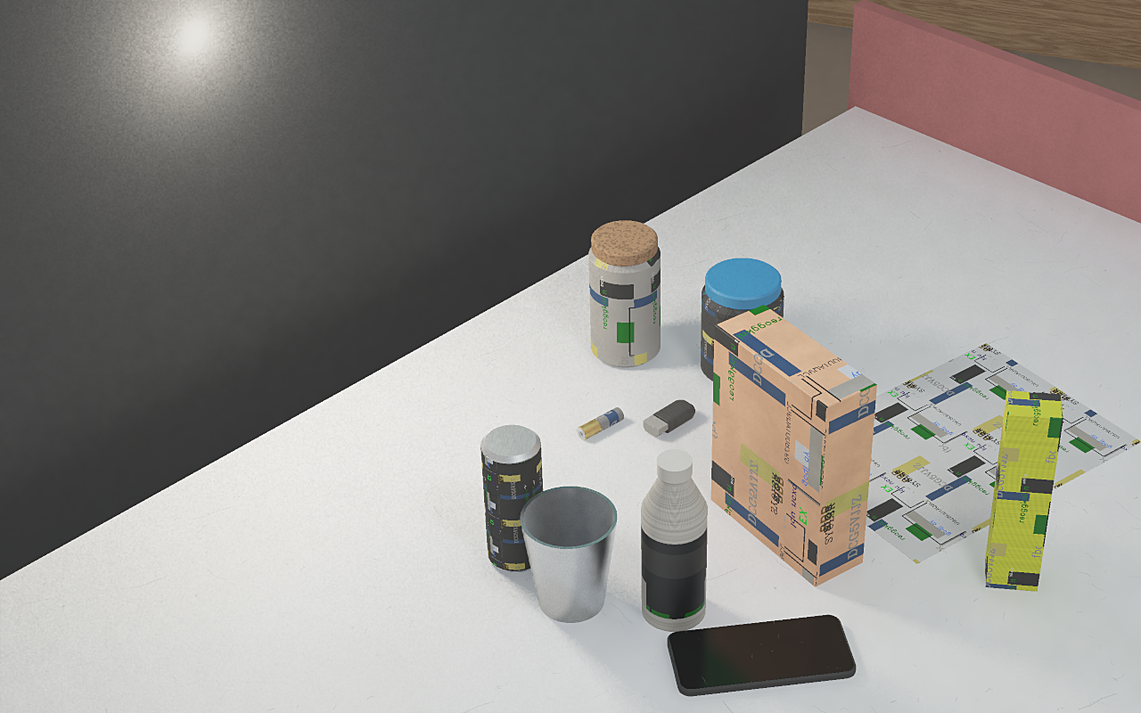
(1) In this picture, how far from the camera is the cup at (x=570, y=569)?
a: 0.9 m
b: 1.7 m
c: 0.4 m
d: 3.2 m
Solution: b
(2) Estimate how far from the lens the box at (x=1022, y=489) is.
a: 1.1 m
b: 1.7 m
c: 0.7 m
Solution: b
(3) camera to the point at (x=923, y=443) distance pls
a: 1.9 m
b: 0.9 m
Solution: a
(4) Is the point at (x=1087, y=268) or the can at (x=509, y=491) the nearer one?
a: the point at (x=1087, y=268)
b: the can at (x=509, y=491)
Solution: b
(5) Which is farther from the spot the photo was taken from, the point at (x=1073, y=51) or the point at (x=918, y=452)?
a: the point at (x=918, y=452)
b: the point at (x=1073, y=51)
Solution: b
(6) Taking 1 m as the threshold, is the point at (x=699, y=466) beyond it from the camera?
a: No
b: Yes
Solution: b
(7) Estimate the distance from the camera to the point at (x=925, y=389).
a: 0.9 m
b: 2.0 m
Solution: b
